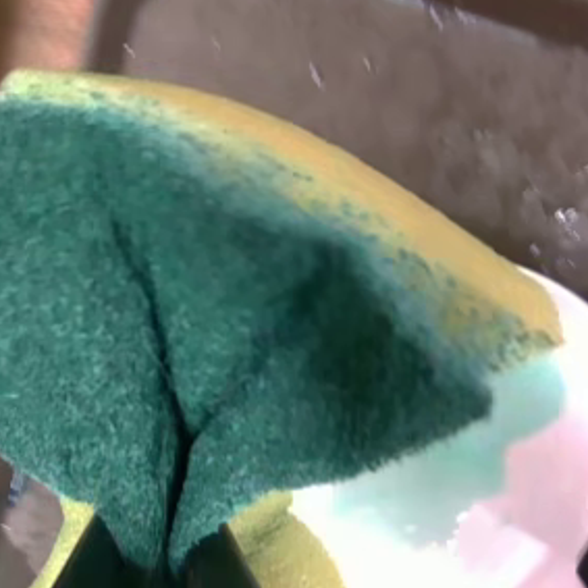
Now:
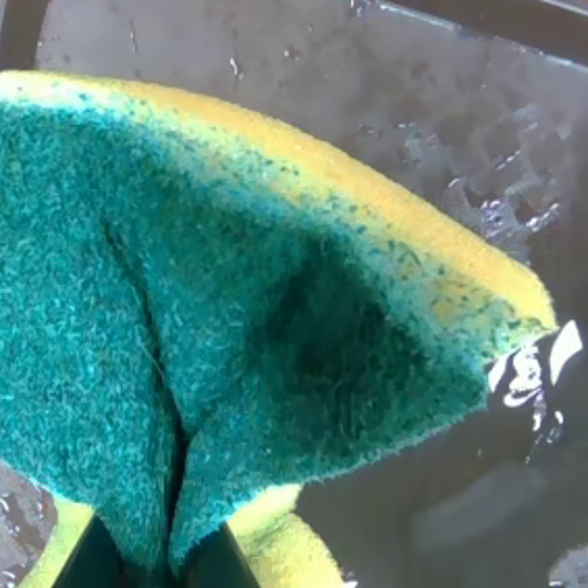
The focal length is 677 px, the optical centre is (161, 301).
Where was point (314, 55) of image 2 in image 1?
[393, 64]
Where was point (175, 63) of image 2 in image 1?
[257, 70]
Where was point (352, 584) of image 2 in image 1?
out of view
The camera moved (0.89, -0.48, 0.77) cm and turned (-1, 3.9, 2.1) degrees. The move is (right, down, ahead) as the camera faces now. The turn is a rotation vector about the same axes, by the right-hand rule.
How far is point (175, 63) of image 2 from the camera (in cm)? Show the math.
Match in image 1: (257, 70)
Lens distortion: small
Corrected for the turn = (257, 70) rotated by (1, -3.9, -2.1) degrees = (202, 56)
Parallax in x = 202 - 175 = 27 px
Pixels from centre = 202 - 161 = 41 px
Depth = (focal length · move right - pixels from centre · move ahead) / parallax = (677 · 0.89 - 41 · 0.77) / 27 = (602.53 - 31.57) / 27 = 570.96 / 27 = 21.1 cm
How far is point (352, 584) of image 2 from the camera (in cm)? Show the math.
Match in image 1: out of view, so can't triangulate
Depth ≈ 25.9 cm
